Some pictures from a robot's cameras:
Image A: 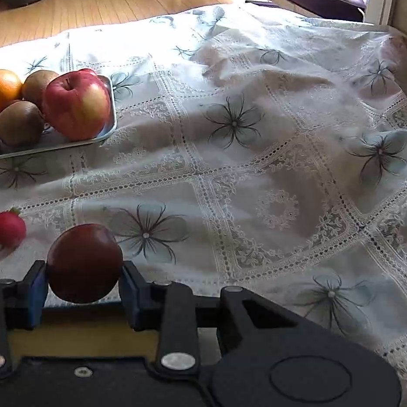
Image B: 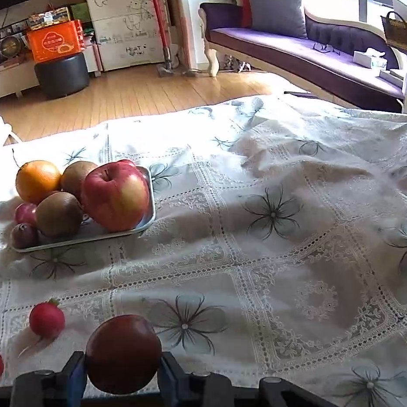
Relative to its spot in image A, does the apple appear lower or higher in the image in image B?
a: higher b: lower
b
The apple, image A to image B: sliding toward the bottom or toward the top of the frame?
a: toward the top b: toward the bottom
b
